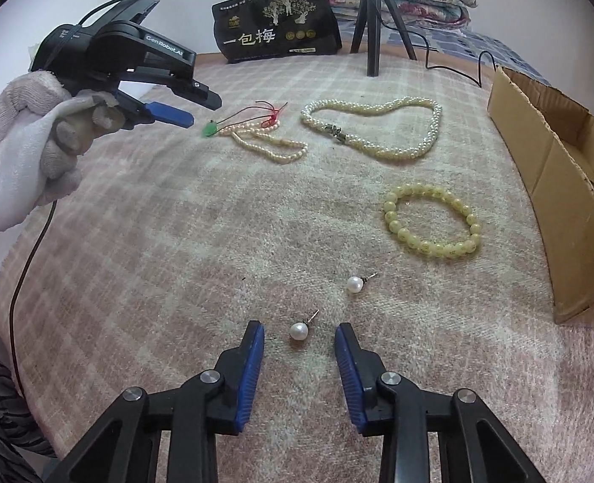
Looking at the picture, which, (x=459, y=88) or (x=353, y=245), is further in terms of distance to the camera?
(x=459, y=88)

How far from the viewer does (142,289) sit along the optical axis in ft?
0.508

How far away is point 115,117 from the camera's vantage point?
7.09 inches

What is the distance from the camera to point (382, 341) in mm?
114

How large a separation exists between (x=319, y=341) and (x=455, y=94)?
1.095 feet

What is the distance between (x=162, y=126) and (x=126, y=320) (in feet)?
0.883

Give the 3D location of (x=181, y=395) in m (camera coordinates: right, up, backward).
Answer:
(-0.033, -0.043, -0.060)

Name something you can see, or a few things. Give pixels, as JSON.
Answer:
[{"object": "thick twisted pearl necklace", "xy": [378, 128]}, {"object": "yellow bead bracelet", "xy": [433, 226]}, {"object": "thin pearl strand", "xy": [270, 145]}]

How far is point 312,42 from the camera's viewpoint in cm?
36.6

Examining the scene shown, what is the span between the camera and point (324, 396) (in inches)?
4.09

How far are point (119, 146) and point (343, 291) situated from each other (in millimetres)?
372

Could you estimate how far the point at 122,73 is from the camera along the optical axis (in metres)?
0.143

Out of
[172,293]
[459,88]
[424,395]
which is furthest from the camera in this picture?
[459,88]

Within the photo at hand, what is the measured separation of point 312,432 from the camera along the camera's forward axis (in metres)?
0.095

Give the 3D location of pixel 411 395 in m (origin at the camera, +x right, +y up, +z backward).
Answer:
(0.033, -0.043, -0.059)

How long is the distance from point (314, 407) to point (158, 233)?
0.162 meters

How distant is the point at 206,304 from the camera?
141mm

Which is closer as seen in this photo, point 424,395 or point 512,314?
point 424,395
